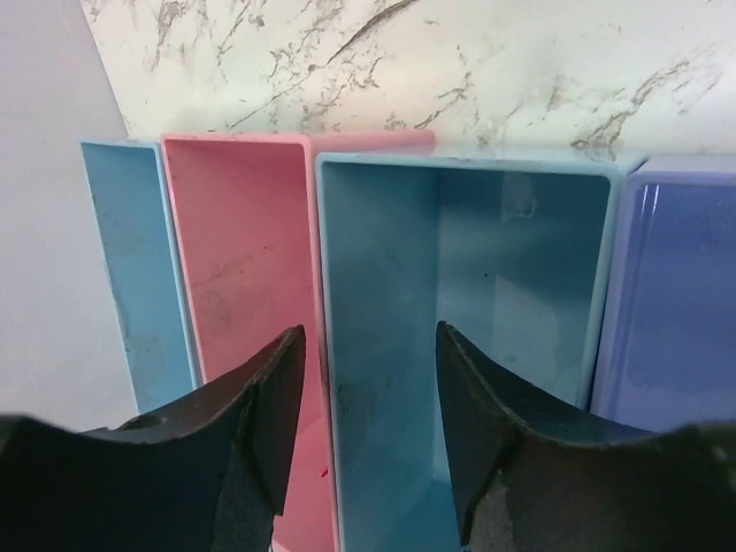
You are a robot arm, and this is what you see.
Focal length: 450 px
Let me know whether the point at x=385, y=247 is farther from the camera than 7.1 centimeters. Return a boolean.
true
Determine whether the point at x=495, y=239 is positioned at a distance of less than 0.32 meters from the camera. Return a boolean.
true
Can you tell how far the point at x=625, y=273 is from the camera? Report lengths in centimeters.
8.4 centimeters
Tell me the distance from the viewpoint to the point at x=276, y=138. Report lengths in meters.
0.126 meters
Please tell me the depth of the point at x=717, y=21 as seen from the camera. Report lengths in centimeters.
12.0 centimeters
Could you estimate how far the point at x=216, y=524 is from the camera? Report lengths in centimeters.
7.0 centimeters
